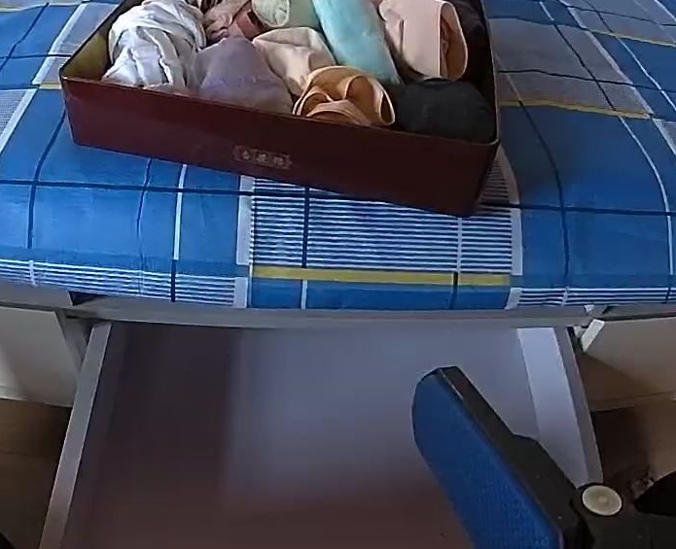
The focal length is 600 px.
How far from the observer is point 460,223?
37.2 cm

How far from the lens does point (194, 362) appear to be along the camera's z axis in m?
0.565

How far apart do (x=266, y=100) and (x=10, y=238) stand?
187 millimetres

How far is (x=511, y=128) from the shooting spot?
0.424 m

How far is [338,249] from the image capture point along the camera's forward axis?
14.26 inches

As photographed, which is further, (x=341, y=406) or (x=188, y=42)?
(x=341, y=406)

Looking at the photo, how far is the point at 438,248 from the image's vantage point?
36.9 cm

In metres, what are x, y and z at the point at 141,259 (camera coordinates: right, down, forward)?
(-0.119, -0.008, 0.350)

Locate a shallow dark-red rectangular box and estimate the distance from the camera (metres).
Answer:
[269, 152], 0.346 metres

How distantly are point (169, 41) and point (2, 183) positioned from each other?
0.148 meters

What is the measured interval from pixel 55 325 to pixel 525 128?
0.414m

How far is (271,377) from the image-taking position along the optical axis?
1.866ft

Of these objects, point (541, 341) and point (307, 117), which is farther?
point (541, 341)

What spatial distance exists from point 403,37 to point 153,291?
0.812ft

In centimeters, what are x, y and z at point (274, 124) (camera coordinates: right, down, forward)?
(-3.5, -8.4, 33.0)

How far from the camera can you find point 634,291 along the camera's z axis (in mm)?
391

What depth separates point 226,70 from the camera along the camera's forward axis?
35.8 centimetres
